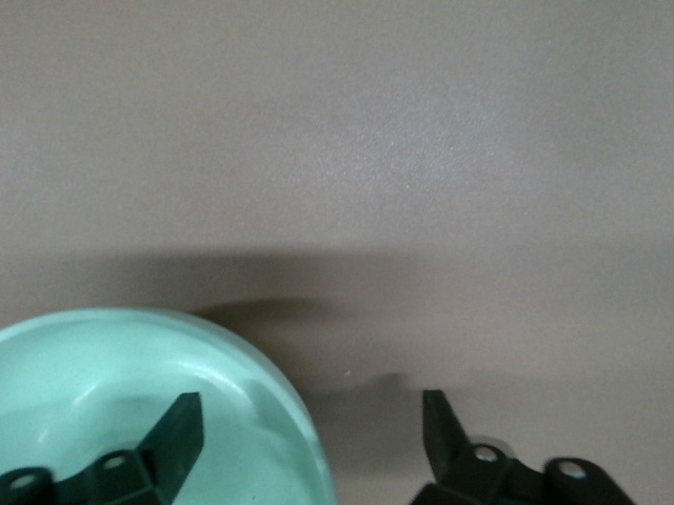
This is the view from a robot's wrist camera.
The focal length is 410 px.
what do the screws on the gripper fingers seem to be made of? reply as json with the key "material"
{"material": "metal"}

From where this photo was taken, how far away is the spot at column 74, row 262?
The camera sees the spot at column 74, row 262 at a depth of 16.4 centimetres.

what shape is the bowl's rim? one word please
round

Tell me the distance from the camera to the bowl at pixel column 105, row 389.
The distance between the lens and the bowl at pixel column 105, row 389 is 16.0 centimetres.

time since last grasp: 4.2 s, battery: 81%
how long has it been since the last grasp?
it's been 4.2 s since the last grasp.

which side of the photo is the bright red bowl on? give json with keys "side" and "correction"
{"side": "left", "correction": "the bowl is pale mint green, not bright red"}

